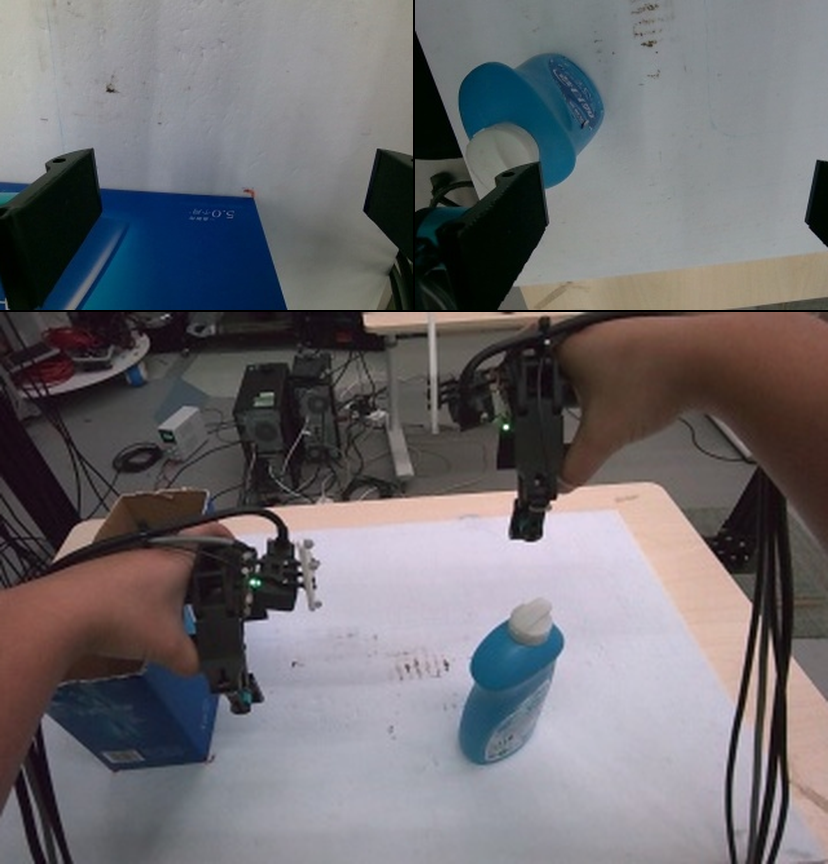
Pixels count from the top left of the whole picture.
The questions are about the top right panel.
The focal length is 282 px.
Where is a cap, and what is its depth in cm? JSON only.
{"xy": [499, 152], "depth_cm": 13.3}
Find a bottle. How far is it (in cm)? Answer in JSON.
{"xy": [534, 116], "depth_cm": 15.7}
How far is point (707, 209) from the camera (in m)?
0.376
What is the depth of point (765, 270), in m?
0.441
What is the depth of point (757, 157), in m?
0.351
